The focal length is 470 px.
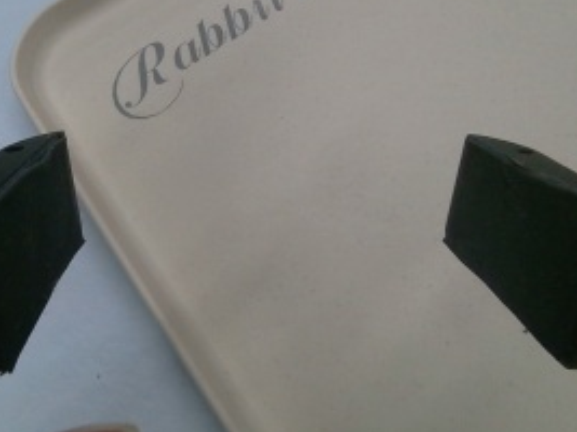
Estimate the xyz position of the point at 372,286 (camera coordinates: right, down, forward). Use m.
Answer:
(0.028, 0.023, 0.162)

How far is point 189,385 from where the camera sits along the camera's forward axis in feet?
0.49

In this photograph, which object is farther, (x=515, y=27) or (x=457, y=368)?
(x=515, y=27)

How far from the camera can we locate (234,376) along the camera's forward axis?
5.90 inches

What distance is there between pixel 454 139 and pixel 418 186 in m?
0.03

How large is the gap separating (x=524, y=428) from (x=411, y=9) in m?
0.16

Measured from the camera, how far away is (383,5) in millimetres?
200

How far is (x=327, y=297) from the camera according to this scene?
0.16 m

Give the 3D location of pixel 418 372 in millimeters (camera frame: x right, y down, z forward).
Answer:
(40, 49, 153)

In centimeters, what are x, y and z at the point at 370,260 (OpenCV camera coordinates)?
(2.7, 1.5, 16.5)

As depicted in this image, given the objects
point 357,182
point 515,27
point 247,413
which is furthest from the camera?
point 515,27

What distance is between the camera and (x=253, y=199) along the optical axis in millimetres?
170

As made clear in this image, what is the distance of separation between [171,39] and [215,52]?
20 millimetres

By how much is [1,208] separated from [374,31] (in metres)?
0.17

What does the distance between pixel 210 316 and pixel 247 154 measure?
0.06 m

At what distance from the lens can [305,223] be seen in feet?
0.55

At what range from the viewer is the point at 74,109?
18.0 centimetres

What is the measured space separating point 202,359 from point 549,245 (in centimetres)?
10.8

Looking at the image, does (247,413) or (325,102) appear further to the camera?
(325,102)

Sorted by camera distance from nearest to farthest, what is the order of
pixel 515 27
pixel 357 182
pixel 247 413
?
pixel 247 413 → pixel 357 182 → pixel 515 27

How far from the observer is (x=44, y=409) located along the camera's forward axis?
14.5 centimetres

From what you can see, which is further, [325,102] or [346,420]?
[325,102]

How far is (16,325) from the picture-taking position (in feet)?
0.24
